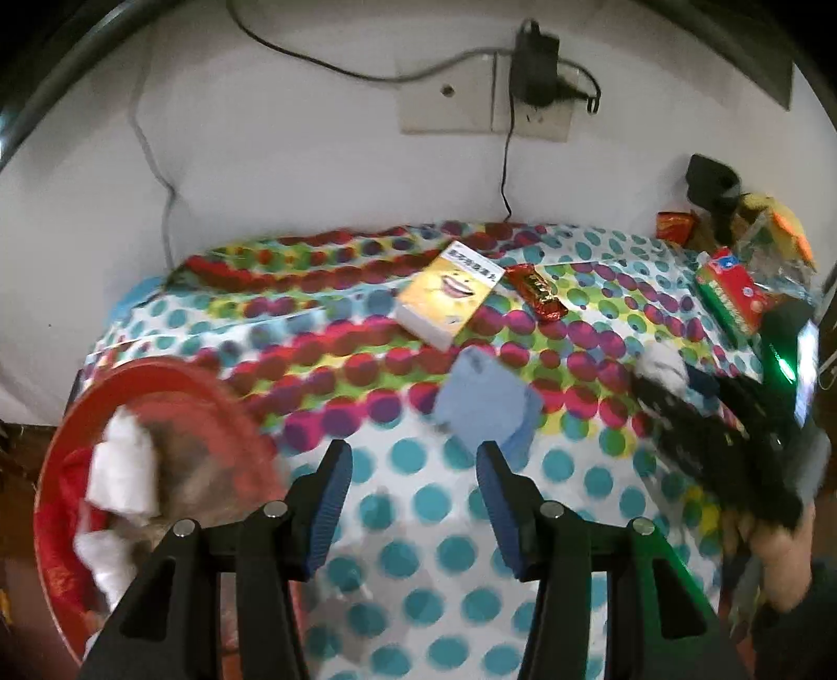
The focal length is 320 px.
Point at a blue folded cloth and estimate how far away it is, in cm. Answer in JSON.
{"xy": [487, 408], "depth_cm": 18.3}
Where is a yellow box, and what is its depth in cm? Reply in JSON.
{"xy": [450, 293], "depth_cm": 23.3}
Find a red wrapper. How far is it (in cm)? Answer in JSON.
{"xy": [539, 291], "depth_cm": 25.4}
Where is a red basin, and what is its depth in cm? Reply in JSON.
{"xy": [157, 398], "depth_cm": 22.4}
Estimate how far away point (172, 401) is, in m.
0.222
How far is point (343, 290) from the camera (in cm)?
28.5
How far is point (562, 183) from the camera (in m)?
0.294
